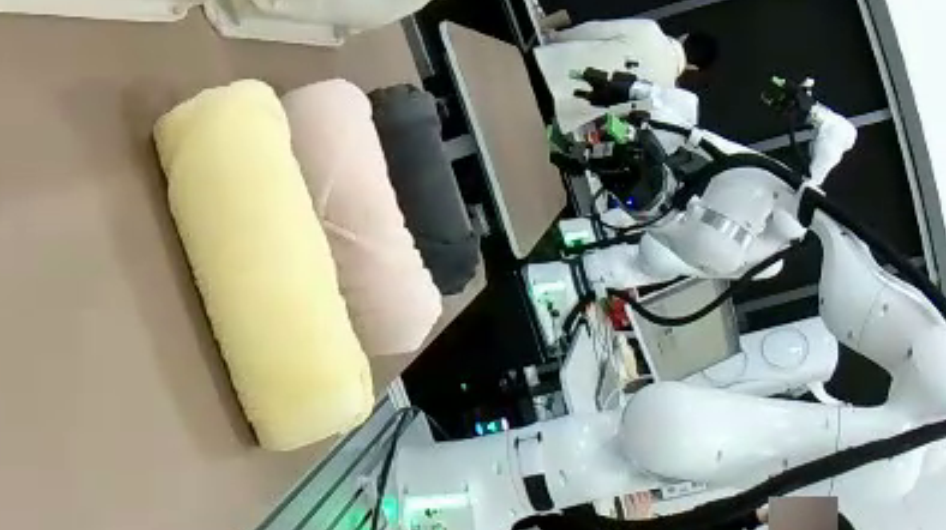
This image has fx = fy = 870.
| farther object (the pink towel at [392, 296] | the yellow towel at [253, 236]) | the pink towel |
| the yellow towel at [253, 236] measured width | 8 cm |
